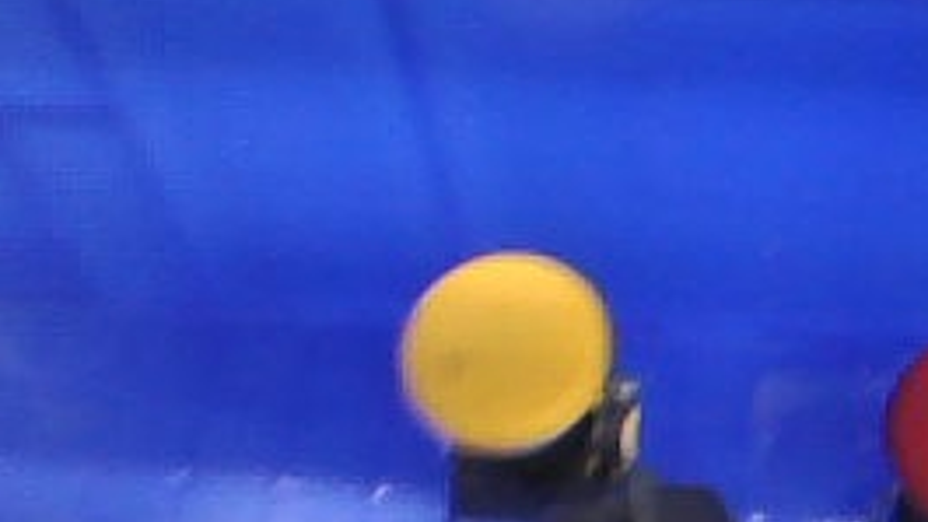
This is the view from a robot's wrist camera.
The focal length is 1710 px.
A grasp on the yellow button at pixel (x=509, y=345) requires a jaw opening of about 3.7 cm.
Along the camera's viewing axis, the yellow button at pixel (x=509, y=345) is 30.2 cm out.
